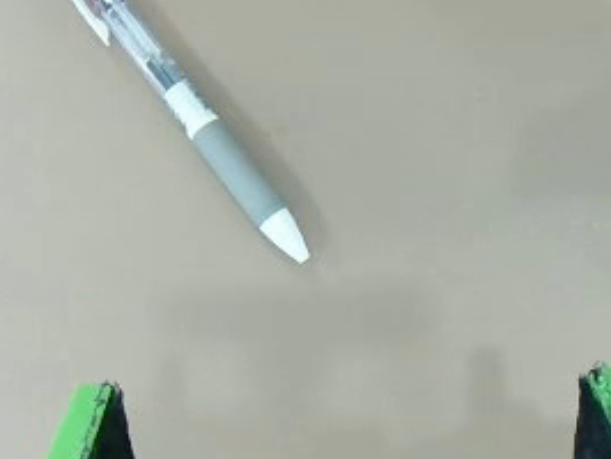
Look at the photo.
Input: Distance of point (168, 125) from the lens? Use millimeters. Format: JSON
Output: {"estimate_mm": 260}
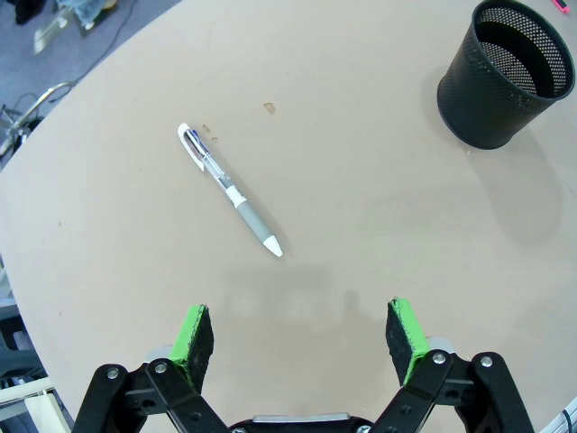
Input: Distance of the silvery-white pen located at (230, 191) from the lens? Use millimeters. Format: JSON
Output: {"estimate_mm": 251}
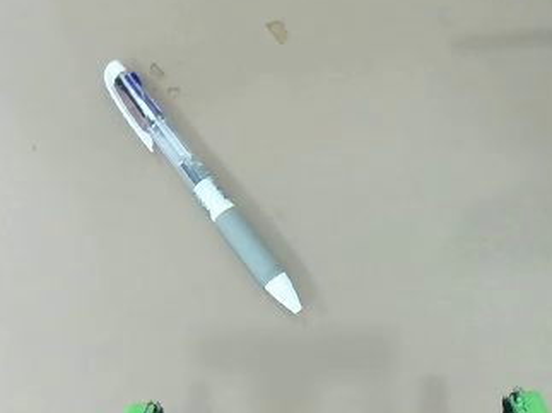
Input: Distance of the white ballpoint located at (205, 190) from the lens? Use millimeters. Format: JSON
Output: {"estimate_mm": 254}
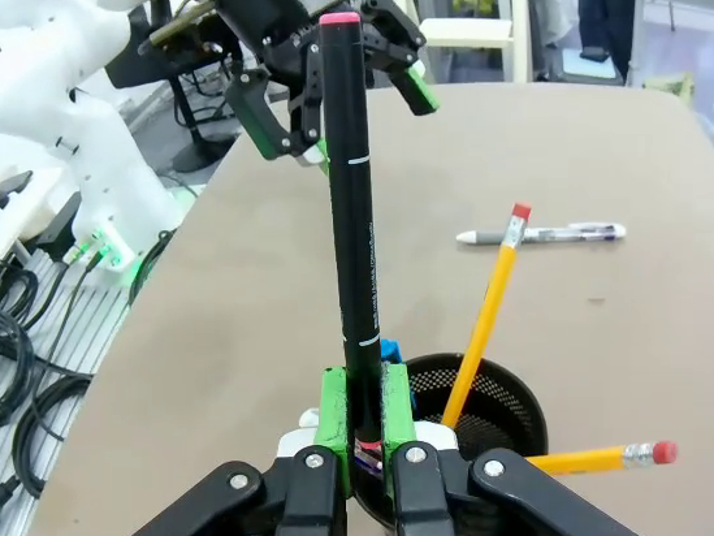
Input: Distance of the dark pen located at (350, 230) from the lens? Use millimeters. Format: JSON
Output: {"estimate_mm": 110}
